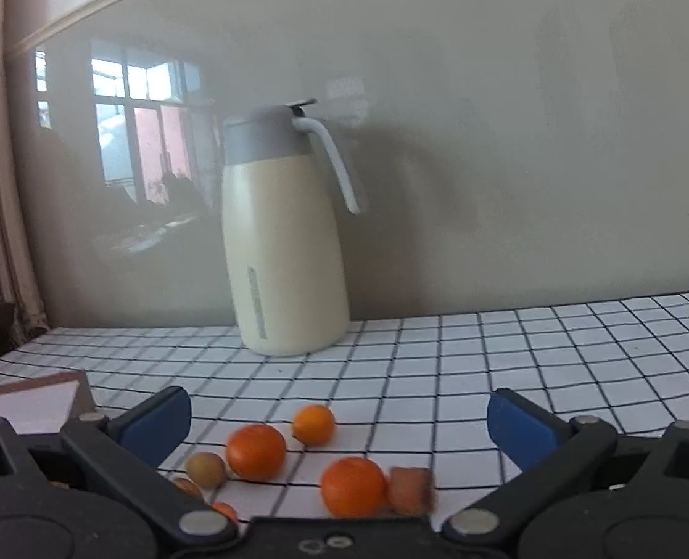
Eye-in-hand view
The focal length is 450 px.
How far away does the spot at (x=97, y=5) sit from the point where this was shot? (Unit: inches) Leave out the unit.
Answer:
23.5
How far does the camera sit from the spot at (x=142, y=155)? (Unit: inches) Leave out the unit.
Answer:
25.3
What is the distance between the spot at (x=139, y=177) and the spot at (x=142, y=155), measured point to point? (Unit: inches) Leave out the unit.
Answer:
1.4
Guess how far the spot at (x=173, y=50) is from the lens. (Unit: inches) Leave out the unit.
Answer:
23.3
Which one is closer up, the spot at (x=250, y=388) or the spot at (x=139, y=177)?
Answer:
spot at (x=250, y=388)
